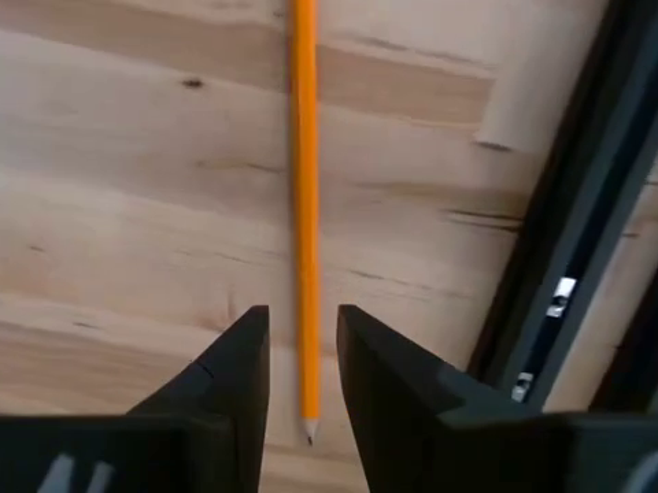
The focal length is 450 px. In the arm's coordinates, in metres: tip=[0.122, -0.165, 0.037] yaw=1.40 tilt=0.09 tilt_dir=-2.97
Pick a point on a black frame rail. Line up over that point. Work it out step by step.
Black frame rail: pixel (636, 74)
Going straight down, the gripper lands at: (299, 254)
Gap right in the picture ≈ 0.105 m
Gap up in the picture ≈ 0.063 m
Picture right, in the arm's axes = (cos(yaw), sin(yaw)) = (cos(1.40), sin(1.40)) = (0.170, 0.985)
Picture up, in the arm's axes = (-sin(yaw), cos(yaw)) = (-0.985, 0.170)
Move = gap right × picture right + gap up × picture up = 0.105 × (0.170, 0.985) + 0.063 × (-0.985, 0.170) = (-0.044, 0.114) m
New position = tip + move = (0.122, -0.165) + (-0.044, 0.114) = (0.078, -0.051) m
Length of the move = √((-0.044)² + 0.114²) = 0.122 m
Lined up to begin with (within 0.02 m)? 0.122 ≥ 0.02, so no
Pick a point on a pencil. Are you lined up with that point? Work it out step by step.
Pencil: pixel (305, 81)
Going straight down, the gripper lands at: (299, 254)
Gap right in the picture ≈ 0.001 m
Gap up in the picture ≈ 0.061 m
Picture right, in the arm's axes = (cos(yaw), sin(yaw)) = (cos(1.40), sin(1.40)) = (0.170, 0.985)
Picture up, in the arm's axes = (-sin(yaw), cos(yaw)) = (-0.985, 0.170)
Move = gap right × picture right + gap up × picture up = 0.001 × (0.170, 0.985) + 0.061 × (-0.985, 0.170) = (-0.060, 0.011) m
New position = tip + move = (0.122, -0.165) + (-0.060, 0.011) = (0.062, -0.154) m
Length of the move = √((-0.060)² + 0.011²) = 0.061 m
Lined up (within 0.02 m)? 0.061 ≥ 0.02, so no
